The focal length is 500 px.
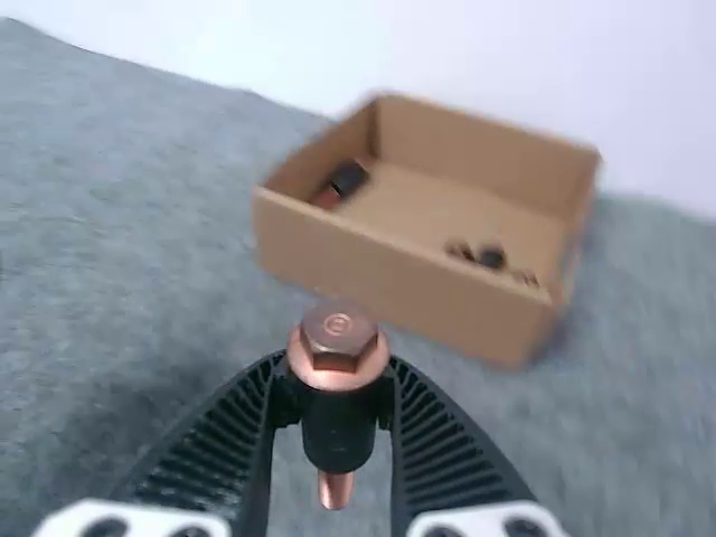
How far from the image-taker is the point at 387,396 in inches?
4.54

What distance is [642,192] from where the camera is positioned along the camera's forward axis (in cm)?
46.9

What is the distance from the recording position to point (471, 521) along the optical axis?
0.075 m

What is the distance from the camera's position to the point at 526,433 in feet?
0.908

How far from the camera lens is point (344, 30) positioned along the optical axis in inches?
18.70

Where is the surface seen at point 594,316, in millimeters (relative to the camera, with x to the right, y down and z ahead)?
(154, 32, 346)

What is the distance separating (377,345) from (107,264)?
287mm

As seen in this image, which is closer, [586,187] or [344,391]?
[344,391]

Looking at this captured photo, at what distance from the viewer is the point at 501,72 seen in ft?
1.476

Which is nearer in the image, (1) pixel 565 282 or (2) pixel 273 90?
(1) pixel 565 282

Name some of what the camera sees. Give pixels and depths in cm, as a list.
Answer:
- bolt (337, 339): 11.0 cm

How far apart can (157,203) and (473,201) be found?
0.842ft

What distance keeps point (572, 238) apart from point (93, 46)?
23.02 inches

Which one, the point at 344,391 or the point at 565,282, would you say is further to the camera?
the point at 565,282

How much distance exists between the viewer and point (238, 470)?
87 mm

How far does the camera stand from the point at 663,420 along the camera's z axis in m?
0.290

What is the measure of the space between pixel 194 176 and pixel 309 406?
354 mm

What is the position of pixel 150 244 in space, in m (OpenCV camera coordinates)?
(-0.155, -0.017, 0.359)
